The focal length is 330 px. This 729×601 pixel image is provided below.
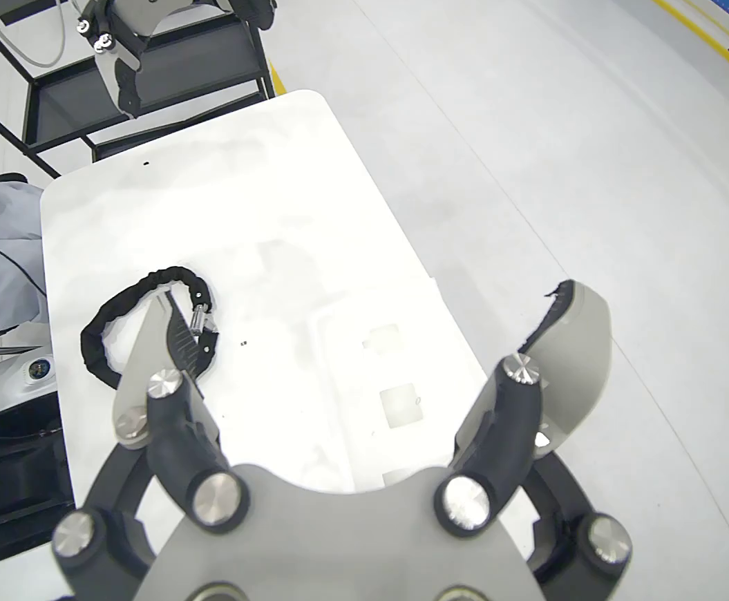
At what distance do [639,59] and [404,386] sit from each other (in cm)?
214.0

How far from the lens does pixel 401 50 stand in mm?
1474

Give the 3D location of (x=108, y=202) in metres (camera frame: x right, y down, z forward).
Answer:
(-0.470, -0.178, 0.565)

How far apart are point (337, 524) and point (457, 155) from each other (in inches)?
56.83

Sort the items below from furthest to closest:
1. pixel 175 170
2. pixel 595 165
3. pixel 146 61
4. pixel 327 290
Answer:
pixel 595 165, pixel 146 61, pixel 175 170, pixel 327 290

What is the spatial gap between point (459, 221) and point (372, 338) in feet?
2.92

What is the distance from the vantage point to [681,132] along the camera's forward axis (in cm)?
135.8

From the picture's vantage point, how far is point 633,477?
987mm

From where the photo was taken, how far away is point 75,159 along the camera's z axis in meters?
1.33

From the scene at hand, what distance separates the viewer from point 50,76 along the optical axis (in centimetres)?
91.4

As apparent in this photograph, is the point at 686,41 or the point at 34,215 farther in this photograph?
the point at 686,41

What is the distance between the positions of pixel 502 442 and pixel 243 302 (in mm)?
499

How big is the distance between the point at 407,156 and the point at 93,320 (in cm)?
117.4

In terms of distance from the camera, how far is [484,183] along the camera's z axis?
1.27 metres

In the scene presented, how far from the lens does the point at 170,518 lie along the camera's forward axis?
1.417ft

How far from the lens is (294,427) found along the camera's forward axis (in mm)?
469

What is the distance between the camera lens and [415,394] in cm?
45.3

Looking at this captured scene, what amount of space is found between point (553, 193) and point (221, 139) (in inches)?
47.65

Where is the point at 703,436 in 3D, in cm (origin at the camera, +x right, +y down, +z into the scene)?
(107.7, 43.9, 101.6)

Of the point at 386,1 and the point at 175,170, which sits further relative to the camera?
the point at 386,1

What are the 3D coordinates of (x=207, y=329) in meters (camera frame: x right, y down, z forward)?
(-0.235, 0.044, 0.485)

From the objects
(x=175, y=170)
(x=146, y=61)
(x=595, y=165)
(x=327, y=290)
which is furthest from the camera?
(x=595, y=165)

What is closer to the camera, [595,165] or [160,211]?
[160,211]
